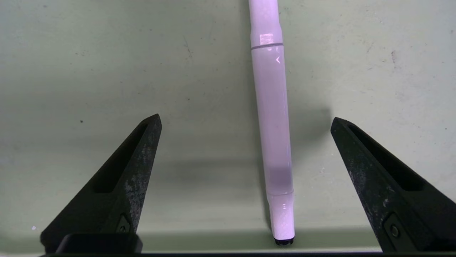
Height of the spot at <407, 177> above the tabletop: 6 centimetres
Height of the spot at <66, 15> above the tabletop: 0 centimetres
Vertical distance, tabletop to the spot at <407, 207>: 7 centimetres
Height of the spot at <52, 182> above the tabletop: 0 centimetres
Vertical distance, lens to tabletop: 13 centimetres
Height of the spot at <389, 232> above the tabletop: 6 centimetres
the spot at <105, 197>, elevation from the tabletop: 7 centimetres
